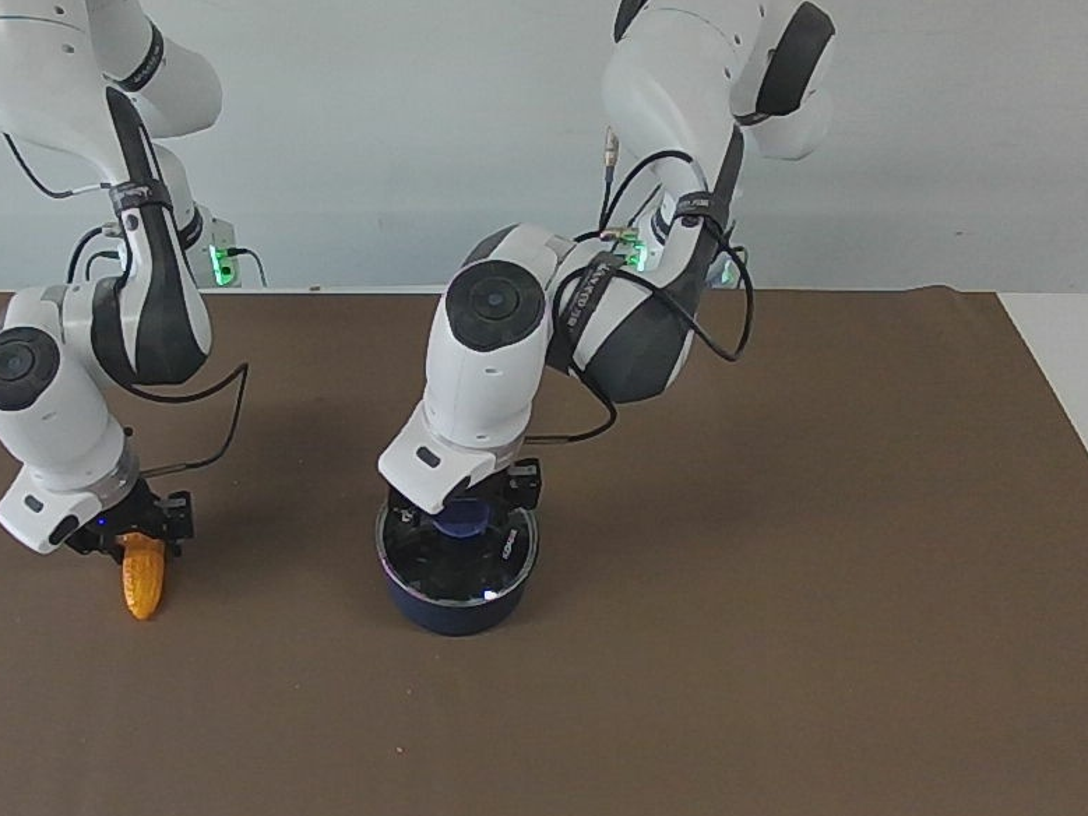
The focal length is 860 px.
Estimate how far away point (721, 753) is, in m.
0.864
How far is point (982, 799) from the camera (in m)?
0.845
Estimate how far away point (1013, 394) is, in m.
1.157
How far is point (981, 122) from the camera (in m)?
1.776
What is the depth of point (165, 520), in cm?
91.1
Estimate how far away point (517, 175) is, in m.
1.845
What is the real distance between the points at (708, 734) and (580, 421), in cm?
41.5
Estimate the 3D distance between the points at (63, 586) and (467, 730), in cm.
47.5
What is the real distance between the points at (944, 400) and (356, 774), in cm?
90.4
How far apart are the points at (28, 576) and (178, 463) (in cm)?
21.2
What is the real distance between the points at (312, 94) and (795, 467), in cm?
115.9
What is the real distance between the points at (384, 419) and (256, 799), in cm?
48.3
